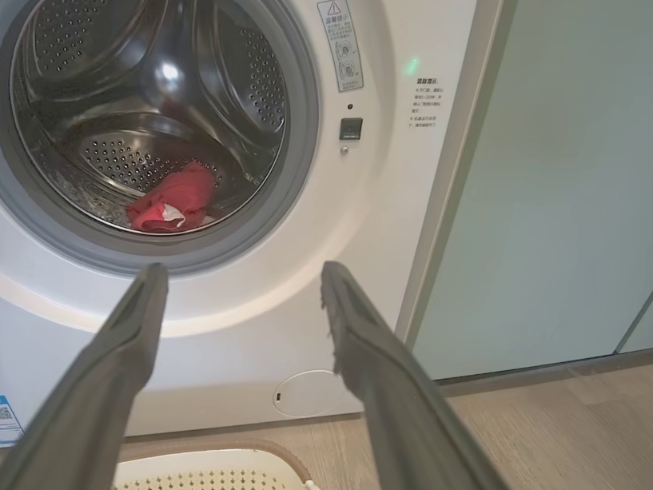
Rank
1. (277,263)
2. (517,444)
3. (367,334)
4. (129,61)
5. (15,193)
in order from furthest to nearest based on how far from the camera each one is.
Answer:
1. (517,444)
2. (129,61)
3. (277,263)
4. (15,193)
5. (367,334)

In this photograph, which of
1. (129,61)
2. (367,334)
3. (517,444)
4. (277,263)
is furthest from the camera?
(517,444)

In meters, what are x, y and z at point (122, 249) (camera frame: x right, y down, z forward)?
(-0.235, 0.006, 0.426)

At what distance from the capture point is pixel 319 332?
53.5cm

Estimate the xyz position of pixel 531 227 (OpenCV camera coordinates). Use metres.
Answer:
(0.254, -0.023, 0.542)

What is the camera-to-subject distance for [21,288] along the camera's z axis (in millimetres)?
394

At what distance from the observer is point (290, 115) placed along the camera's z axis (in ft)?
1.254

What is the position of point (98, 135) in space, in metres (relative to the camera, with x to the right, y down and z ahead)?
(-0.387, -0.188, 0.611)

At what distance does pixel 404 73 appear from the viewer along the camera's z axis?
1.220 ft

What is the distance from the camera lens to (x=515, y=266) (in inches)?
22.59

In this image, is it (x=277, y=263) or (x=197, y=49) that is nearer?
(x=277, y=263)

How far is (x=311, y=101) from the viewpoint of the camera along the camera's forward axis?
0.378 m

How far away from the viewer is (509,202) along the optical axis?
50.8 centimetres

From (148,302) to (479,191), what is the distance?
0.458m

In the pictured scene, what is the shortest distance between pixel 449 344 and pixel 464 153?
304 mm

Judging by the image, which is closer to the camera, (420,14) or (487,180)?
(420,14)

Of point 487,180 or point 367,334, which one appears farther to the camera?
point 487,180

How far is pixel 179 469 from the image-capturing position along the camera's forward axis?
454mm

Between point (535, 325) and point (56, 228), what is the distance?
0.683m

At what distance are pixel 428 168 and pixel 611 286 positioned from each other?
1.376 feet

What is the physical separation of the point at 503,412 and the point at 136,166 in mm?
775

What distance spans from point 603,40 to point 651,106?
0.405 feet

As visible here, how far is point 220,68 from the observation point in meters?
0.604
